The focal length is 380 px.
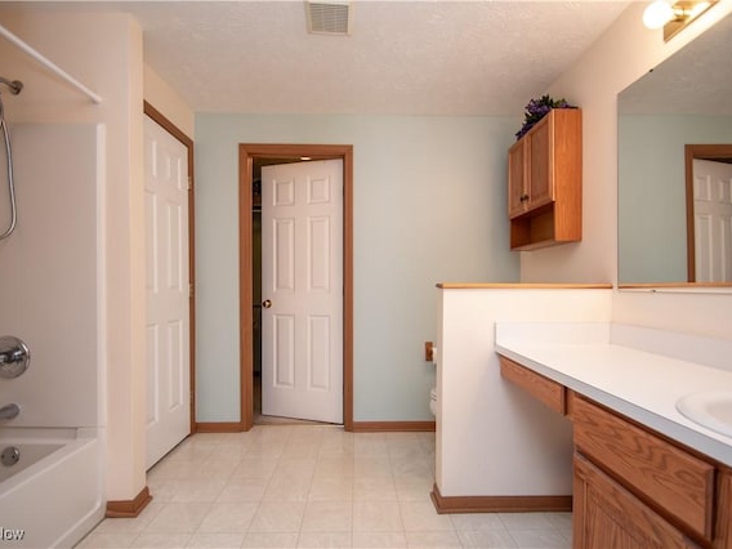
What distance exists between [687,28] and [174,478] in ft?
10.2

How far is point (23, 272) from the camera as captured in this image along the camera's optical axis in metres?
1.68

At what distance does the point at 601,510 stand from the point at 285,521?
1286 mm

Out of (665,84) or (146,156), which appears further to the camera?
(146,156)

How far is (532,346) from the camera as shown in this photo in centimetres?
167

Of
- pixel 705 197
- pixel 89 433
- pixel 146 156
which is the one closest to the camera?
pixel 705 197

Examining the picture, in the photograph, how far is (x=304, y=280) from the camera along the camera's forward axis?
2.94 meters

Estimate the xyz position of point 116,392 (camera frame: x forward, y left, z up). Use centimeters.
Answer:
(172, 114, -54)

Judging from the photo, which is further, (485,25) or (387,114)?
(387,114)

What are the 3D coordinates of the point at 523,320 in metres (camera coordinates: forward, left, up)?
(1.74, -0.72, -0.21)

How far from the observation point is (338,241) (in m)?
2.88

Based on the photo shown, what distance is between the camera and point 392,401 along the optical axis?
2.75 m

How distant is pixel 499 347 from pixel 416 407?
1272 mm

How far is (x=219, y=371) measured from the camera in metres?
2.72

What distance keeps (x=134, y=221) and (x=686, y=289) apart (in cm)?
232

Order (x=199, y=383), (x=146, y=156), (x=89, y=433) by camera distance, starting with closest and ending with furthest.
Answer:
1. (x=89, y=433)
2. (x=146, y=156)
3. (x=199, y=383)

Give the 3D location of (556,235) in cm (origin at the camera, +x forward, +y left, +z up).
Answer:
(205, -103, 21)

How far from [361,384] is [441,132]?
6.35 feet

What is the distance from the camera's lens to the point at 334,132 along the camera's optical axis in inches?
108

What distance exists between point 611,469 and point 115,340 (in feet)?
6.39

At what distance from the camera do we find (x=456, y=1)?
1.65m

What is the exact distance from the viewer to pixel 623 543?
0.94 metres

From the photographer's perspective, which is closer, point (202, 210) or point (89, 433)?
point (89, 433)
